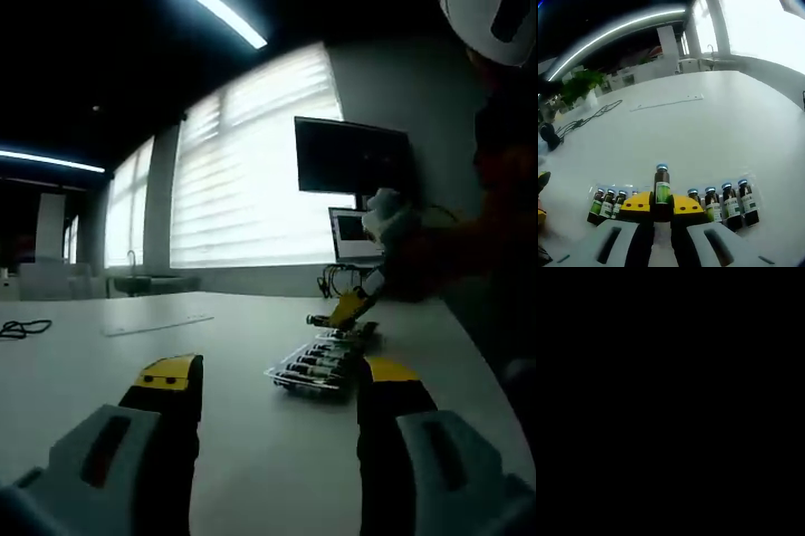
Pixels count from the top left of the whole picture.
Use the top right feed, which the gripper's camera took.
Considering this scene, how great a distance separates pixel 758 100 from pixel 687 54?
478.9 cm

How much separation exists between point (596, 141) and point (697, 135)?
12.22 inches

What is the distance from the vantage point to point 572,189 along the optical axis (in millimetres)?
184

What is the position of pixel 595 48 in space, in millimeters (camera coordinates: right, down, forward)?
(-2979, -3499, 3049)

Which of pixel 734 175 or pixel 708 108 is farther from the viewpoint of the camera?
pixel 708 108

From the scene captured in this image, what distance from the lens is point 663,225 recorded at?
0.399ft

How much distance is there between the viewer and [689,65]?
7.895 feet

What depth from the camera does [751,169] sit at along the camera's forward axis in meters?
0.160

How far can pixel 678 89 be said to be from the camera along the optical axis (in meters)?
0.544

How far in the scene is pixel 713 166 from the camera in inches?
7.29

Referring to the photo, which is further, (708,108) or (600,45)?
(600,45)

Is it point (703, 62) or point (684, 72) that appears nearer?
point (703, 62)

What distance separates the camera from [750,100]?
1.142ft

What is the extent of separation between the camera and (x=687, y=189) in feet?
0.539

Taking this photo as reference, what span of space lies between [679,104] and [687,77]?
449 mm

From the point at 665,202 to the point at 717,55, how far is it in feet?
8.486

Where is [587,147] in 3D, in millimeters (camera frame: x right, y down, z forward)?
(-269, 44, 309)

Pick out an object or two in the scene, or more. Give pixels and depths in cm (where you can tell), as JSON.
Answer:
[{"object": "potted plant", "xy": [580, 86], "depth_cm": 56.7}, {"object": "clear box", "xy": [755, 219]}, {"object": "dark medicine bottle", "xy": [661, 189], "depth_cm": 10.8}, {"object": "long flat strip", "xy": [665, 102], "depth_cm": 44.3}, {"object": "white table", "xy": [704, 128], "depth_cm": 27.3}]
